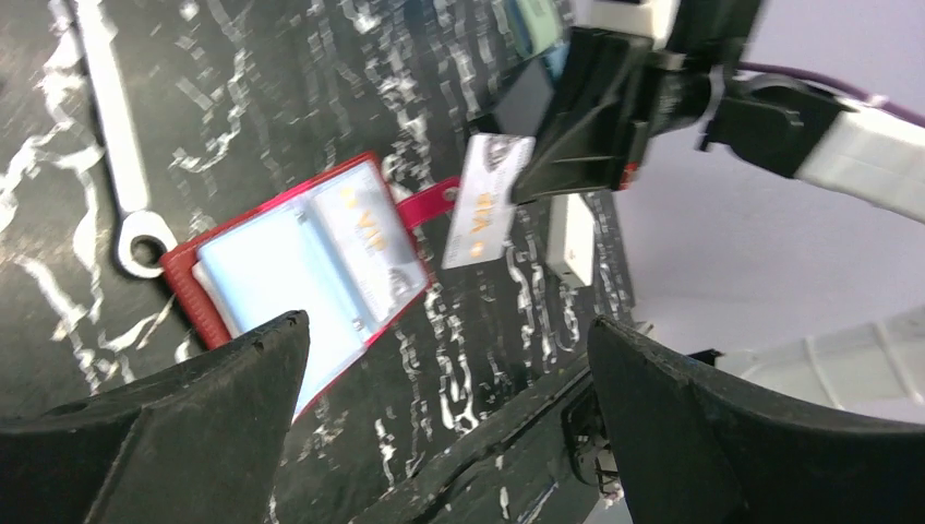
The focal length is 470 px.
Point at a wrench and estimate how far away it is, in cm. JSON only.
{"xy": [143, 228], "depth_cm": 19.7}
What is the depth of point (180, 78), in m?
0.23
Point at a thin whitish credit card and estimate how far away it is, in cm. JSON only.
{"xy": [499, 153], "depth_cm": 28.6}
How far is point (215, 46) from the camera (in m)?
0.24
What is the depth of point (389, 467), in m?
0.29
